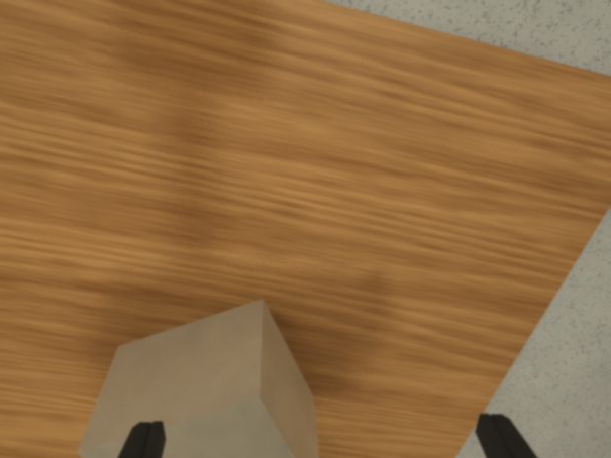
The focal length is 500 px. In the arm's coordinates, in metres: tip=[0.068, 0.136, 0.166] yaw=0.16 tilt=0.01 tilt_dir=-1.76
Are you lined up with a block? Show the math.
Block: at (211, 404)
Going straight down, the gripper lands at: (302, 233)
Gap right in the image ~ -0.033 m
Gap up in the image ~ -0.037 m
Image right, in the arm's axes = (cos(yaw), sin(yaw)) = (cos(0.16), sin(0.16)) = (0.987, 0.159)
Image up, in the arm's axes = (-sin(yaw), cos(yaw)) = (-0.159, 0.987)
Move = gap right * image right + gap up * image up = -0.033 * (0.987, 0.159) + (-0.037) * (-0.159, 0.987) = (-0.027, -0.042) m
Target = tip + move = (0.068, 0.136) + (-0.027, -0.042) = (0.041, 0.094) m
Distance to move = sqrt((-0.027)**2 + (-0.042)**2) = 0.050 m
Lined up (within 0.02 m)? 0.050 >= 0.02, so no
